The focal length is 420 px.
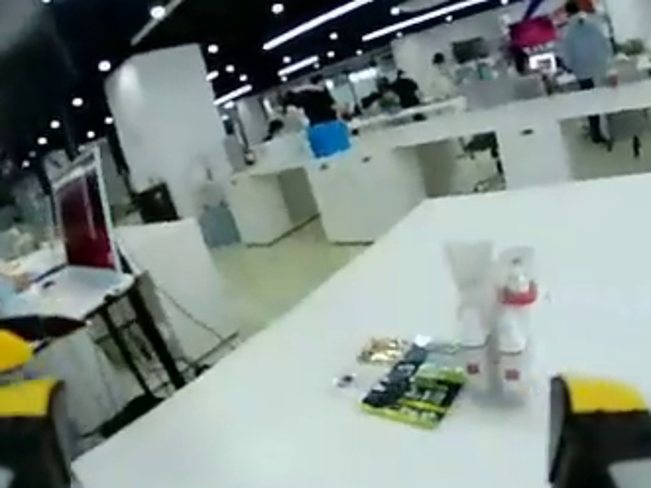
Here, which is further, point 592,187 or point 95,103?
point 95,103

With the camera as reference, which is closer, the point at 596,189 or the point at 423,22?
the point at 596,189

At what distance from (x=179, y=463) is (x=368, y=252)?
2.213 feet

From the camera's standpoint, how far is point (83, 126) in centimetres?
457.7

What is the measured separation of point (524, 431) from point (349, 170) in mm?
2761

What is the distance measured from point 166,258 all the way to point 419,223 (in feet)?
4.784

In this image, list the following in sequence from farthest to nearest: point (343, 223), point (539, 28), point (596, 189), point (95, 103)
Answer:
1. point (95, 103)
2. point (539, 28)
3. point (343, 223)
4. point (596, 189)

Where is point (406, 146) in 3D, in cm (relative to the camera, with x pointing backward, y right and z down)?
(-274.2, 55.8, -66.2)

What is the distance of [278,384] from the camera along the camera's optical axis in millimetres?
591

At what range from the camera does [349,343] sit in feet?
2.125

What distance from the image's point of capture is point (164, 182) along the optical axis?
436.0cm

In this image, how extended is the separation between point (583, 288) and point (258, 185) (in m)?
3.541

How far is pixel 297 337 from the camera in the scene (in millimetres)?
714

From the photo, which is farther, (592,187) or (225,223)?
(225,223)

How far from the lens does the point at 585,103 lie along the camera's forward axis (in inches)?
85.49

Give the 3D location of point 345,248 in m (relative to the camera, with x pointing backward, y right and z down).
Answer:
(-3.277, 0.156, 0.039)

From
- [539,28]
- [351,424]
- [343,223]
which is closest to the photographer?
[351,424]

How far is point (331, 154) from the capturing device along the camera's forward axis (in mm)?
3213

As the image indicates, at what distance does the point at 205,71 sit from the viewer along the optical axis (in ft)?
14.877

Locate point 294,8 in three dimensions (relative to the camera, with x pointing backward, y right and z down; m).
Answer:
(-4.718, -0.392, -3.039)

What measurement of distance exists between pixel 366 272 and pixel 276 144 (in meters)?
2.964

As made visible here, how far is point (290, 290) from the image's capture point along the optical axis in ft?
9.301

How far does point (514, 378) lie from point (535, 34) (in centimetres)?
503.1
